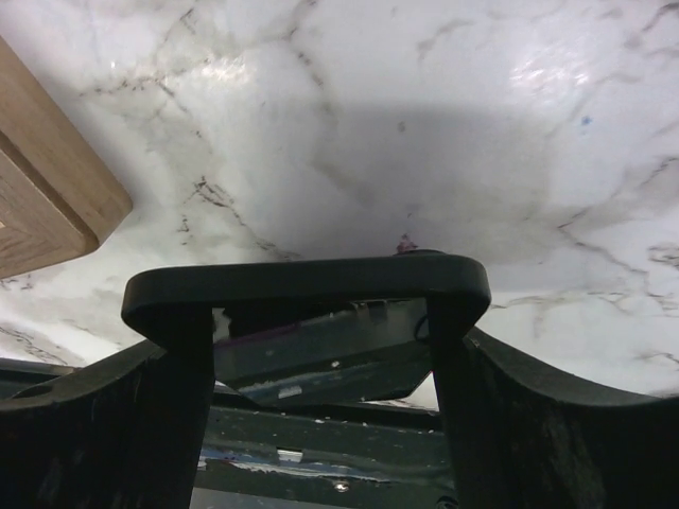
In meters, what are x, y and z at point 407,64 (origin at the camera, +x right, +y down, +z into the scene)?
(0.017, -0.050, 0.107)

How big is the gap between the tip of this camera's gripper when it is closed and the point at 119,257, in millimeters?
89

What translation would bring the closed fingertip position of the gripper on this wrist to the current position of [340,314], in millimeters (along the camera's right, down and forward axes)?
(5, -5, -45)

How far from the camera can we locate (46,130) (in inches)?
4.77

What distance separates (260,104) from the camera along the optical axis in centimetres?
11.9

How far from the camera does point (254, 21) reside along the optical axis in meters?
0.105

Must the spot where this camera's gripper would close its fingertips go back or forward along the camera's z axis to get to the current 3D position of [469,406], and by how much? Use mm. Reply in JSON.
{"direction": "back", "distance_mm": 50}

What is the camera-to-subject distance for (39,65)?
119 mm

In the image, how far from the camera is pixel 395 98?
0.114 meters

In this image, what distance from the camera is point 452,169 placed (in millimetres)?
125

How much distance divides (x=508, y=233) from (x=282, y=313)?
82 mm

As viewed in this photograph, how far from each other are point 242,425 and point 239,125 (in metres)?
0.198

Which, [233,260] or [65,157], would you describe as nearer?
[65,157]

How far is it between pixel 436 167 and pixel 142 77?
8.9 cm

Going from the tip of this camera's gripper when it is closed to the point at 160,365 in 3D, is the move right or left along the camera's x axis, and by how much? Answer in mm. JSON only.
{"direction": "left", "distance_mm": 36}

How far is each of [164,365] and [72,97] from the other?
0.088 m

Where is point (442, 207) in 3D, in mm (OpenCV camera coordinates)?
(32, -16, 134)

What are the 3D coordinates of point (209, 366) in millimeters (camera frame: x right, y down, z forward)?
(-39, 32, 121)

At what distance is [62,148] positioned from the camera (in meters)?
0.125

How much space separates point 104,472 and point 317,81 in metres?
0.102

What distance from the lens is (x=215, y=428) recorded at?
0.263m

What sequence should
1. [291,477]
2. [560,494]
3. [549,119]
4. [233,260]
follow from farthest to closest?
1. [291,477]
2. [233,260]
3. [549,119]
4. [560,494]

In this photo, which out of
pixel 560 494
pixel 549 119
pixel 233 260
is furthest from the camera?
pixel 233 260

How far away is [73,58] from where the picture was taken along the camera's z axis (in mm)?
117

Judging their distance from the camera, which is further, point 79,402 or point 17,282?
point 17,282

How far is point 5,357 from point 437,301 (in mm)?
261

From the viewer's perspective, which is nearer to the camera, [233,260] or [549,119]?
[549,119]
